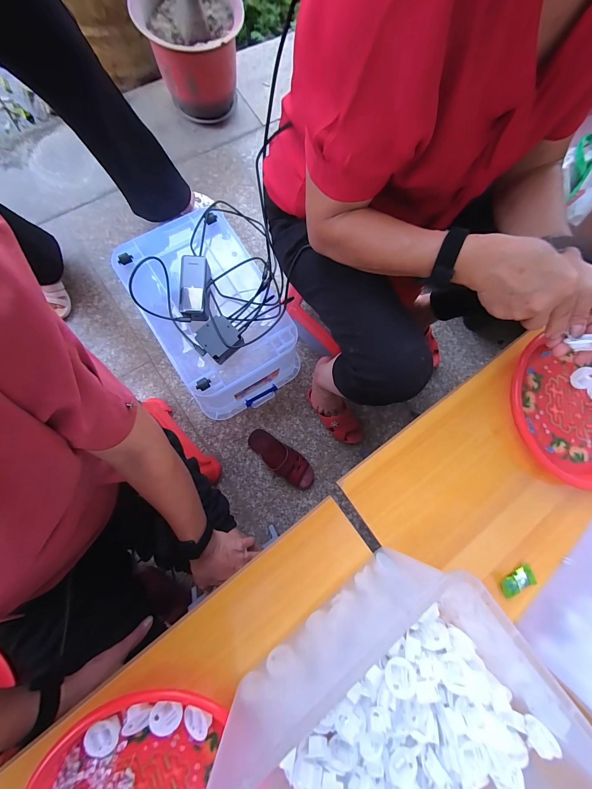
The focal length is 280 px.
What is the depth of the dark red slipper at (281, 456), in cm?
83.0
